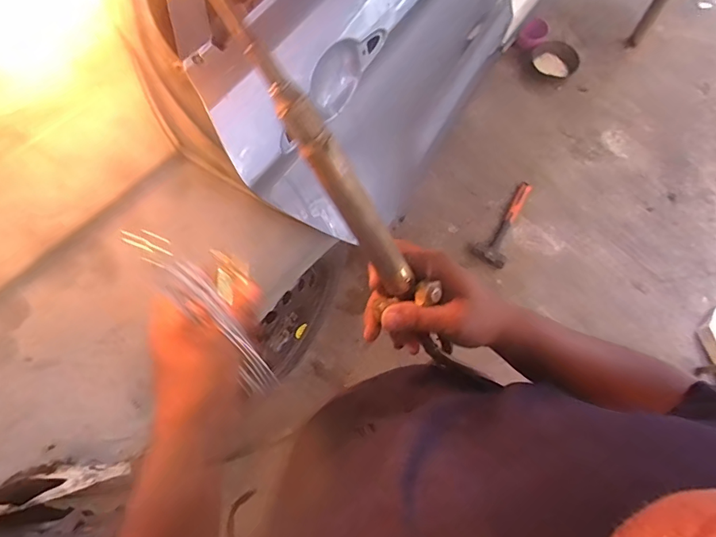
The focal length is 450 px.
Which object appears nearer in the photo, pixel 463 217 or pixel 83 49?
pixel 83 49

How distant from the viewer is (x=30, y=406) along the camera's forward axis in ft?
2.064

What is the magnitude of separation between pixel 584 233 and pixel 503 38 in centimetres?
74.2

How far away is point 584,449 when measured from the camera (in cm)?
28.2

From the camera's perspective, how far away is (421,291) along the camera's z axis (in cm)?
40.9

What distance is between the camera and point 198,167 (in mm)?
642

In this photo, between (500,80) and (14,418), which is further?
(500,80)

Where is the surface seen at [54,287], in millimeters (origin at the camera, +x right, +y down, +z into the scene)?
(-375, 23, 561)

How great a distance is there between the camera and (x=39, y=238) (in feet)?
1.705

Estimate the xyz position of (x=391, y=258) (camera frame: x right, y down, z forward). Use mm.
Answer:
(30, -9, 400)

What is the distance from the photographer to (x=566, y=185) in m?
1.732

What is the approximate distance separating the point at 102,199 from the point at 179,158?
11.0 centimetres

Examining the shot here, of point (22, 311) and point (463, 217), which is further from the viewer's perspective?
point (463, 217)

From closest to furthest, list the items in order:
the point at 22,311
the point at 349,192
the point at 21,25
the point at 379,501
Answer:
the point at 379,501
the point at 349,192
the point at 21,25
the point at 22,311

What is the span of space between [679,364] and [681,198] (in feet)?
2.042

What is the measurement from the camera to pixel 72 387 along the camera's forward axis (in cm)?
66.7

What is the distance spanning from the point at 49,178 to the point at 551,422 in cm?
56.7

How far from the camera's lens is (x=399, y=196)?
169.6 centimetres

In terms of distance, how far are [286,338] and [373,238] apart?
102.4 centimetres

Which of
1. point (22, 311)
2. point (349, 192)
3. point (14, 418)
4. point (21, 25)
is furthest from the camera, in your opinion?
point (14, 418)

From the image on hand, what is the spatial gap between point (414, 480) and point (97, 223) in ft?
1.611

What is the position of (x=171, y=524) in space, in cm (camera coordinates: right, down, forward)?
(-13.6, 18.7, 33.0)

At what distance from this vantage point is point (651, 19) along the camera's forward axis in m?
1.872
